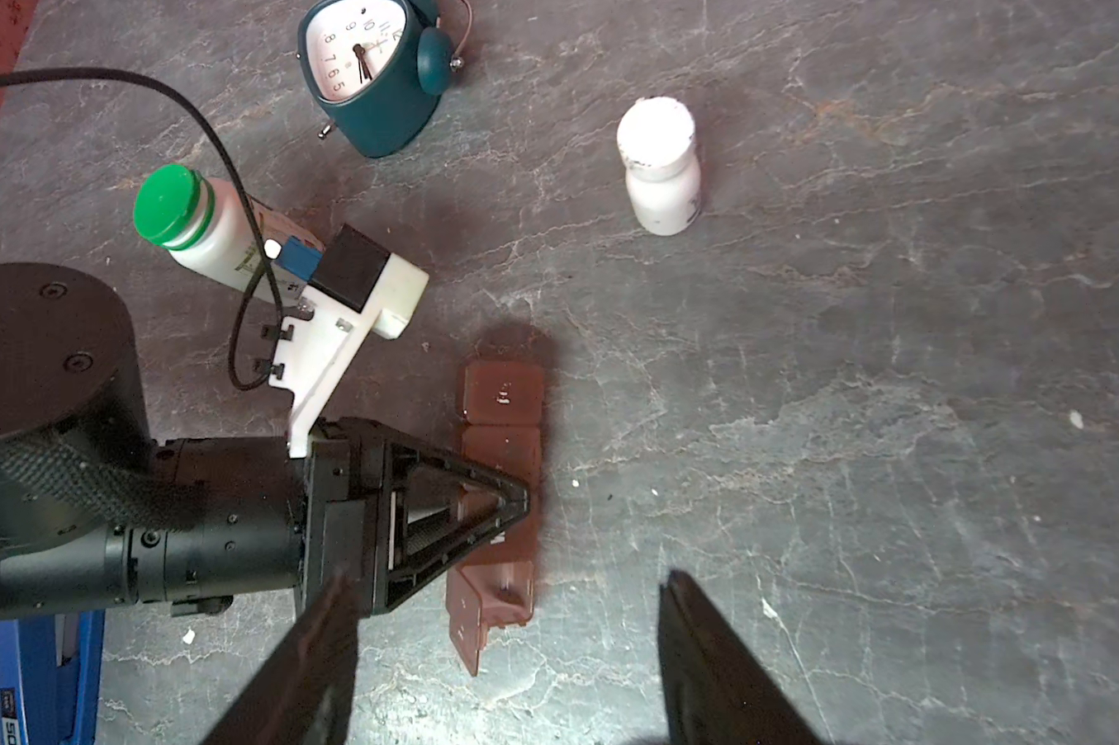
- Say the green lid at (170, 195) is blown rightward. Does it drift toward the middle or the edge of the image?
= the middle
- To move the green lid at (170, 195) closer to the middle of the picture, which way would it have to go, left or right?
= right
- Which way would you flick the small white bottle at (654, 126), left or right from the camera's view, to widen its gap to the blue-green clock at (379, 61)?
= right
- The blue-green clock at (379, 61) never gets reached by a sideways scan starting at the image centre if the scan goes which way, left or right?
= right
